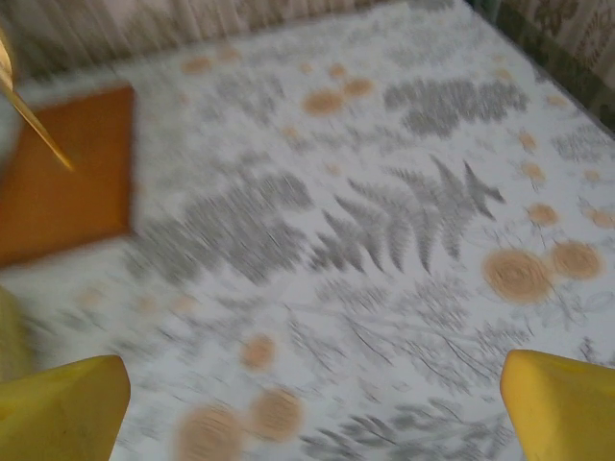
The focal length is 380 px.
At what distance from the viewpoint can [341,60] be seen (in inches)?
16.37

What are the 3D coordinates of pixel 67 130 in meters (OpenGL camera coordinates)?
(-0.242, 0.100, -0.371)

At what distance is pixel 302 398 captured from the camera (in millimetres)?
217

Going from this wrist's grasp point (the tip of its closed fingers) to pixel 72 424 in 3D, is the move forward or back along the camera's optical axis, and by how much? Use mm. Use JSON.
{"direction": "back", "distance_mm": 19}

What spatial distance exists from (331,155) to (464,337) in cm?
18.4

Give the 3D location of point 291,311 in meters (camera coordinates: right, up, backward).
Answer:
(-0.012, -0.054, -0.250)

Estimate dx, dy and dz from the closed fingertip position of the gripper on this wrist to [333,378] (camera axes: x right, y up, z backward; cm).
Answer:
(1.3, -5.2, -12.8)

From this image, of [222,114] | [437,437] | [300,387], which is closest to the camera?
[437,437]

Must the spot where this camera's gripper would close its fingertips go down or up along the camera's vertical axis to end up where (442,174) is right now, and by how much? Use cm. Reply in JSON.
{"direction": "up", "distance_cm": 8.1}

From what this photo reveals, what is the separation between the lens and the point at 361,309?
0.245 metres

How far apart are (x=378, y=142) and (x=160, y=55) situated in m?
0.321

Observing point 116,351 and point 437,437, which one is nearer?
point 437,437

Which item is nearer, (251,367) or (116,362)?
(116,362)

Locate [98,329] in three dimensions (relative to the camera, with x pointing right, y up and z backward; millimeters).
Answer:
(-147, -69, -258)

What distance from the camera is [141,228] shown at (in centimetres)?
30.8

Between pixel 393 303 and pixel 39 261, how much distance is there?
0.276 metres

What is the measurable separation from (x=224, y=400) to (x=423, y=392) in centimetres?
11.6

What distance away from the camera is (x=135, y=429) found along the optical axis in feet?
0.714

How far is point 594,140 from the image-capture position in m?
0.305

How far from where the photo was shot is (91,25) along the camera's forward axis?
1.455ft

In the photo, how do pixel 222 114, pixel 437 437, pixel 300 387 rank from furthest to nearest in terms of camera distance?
pixel 222 114, pixel 300 387, pixel 437 437

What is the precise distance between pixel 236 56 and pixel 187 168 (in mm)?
187

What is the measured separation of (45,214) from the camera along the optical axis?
12.04 inches

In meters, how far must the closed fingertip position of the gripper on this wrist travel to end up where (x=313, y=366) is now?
0.142

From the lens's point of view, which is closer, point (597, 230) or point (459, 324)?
point (459, 324)

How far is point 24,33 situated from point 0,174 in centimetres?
20.7

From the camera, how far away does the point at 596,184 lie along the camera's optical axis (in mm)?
280
